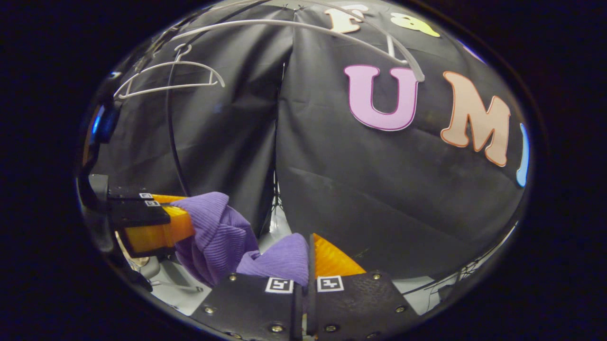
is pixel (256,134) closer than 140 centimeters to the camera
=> yes
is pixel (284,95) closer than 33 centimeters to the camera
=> no
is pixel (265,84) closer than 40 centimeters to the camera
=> no
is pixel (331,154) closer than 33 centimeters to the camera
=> no
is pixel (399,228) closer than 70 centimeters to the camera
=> yes
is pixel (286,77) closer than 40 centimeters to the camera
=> no
